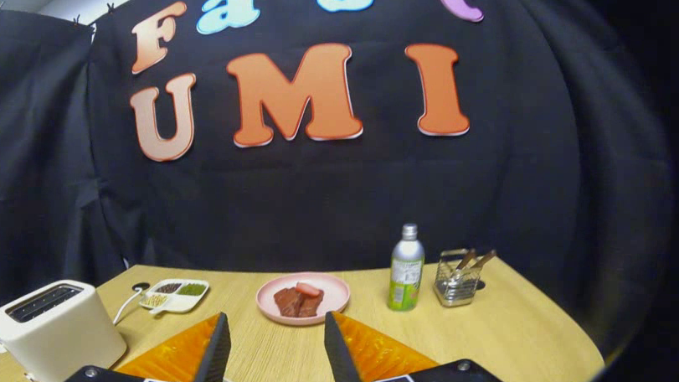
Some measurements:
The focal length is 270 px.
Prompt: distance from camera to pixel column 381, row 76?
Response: approx. 27.9 inches

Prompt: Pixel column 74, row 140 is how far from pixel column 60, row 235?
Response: approx. 19.2 inches

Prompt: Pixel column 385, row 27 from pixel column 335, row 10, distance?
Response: approx. 6.5 inches

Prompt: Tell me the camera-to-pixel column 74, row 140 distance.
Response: approx. 29.5 inches

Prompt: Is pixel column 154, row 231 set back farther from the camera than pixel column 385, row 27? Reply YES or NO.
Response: YES

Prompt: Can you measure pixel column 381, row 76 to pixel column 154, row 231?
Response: approx. 40.9 inches

